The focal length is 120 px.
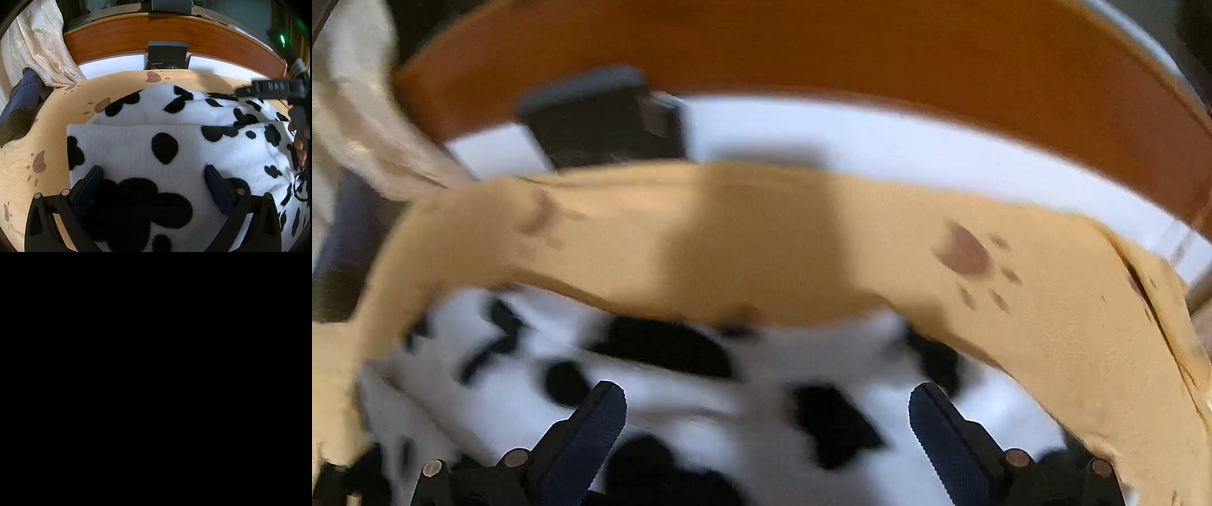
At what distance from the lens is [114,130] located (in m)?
0.120

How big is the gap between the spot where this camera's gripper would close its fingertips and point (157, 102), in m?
0.082

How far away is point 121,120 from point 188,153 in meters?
0.088

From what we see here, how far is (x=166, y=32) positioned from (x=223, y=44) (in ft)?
0.539

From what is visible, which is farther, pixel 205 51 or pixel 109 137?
pixel 205 51

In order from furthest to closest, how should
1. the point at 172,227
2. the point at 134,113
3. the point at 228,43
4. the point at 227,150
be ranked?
the point at 228,43 → the point at 134,113 → the point at 227,150 → the point at 172,227

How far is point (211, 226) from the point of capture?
68mm

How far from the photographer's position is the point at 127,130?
0.397ft

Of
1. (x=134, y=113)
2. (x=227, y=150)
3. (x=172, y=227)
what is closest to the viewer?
(x=172, y=227)

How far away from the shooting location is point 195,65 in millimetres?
287

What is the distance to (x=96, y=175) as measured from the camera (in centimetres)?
8.9

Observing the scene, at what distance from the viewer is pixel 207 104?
16.7 centimetres

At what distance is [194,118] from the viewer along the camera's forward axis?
15.0 cm

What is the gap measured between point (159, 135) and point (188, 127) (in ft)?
0.111

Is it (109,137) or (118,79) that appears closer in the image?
(109,137)

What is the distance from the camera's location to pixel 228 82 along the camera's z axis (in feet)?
0.876

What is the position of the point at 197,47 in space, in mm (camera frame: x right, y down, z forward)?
(117, -220, 243)

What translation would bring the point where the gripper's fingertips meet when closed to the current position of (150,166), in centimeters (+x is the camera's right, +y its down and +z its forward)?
(-0.2, -0.4, -2.7)

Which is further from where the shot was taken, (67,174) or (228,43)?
(228,43)

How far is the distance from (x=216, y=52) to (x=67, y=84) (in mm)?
434

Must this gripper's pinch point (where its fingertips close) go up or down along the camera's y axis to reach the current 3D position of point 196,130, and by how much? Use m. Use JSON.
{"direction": "up", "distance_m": 0.036}

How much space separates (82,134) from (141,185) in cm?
8.3

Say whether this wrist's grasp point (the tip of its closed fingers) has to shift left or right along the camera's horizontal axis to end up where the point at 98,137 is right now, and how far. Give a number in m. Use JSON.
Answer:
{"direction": "left", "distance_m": 0.055}

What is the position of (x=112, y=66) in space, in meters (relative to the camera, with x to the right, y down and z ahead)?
(-0.113, -0.181, 0.285)

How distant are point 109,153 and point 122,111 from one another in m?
0.066

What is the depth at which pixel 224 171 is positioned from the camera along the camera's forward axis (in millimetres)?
98

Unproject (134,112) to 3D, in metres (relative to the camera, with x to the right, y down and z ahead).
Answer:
(-0.025, -0.025, 0.153)
